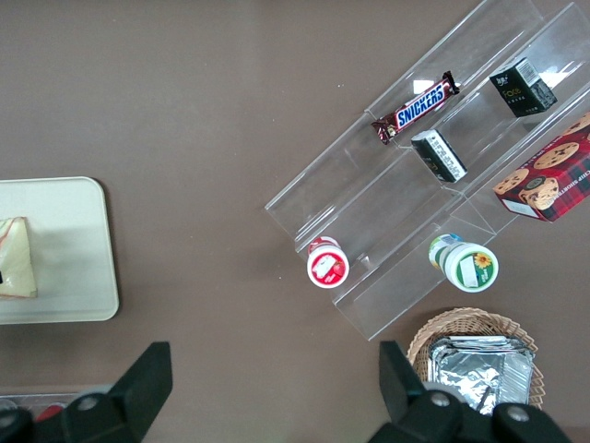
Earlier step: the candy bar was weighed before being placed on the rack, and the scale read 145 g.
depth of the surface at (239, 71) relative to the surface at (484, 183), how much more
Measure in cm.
~8.4cm.
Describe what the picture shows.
A robot gripper is over a grey-brown surface with a clear tiered rack holding a candy bar, small dark boxes, a cookie box and two small tubs, alongside a sandwich on a pale tray and a foil package in a wicker basket.
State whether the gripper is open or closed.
Open
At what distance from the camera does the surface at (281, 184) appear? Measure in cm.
~62.0cm.
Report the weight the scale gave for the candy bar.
145 g
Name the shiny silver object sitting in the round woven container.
A foil-wrapped package
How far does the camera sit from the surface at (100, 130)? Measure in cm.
~61.0cm.
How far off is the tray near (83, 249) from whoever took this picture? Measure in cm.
~64.4cm.
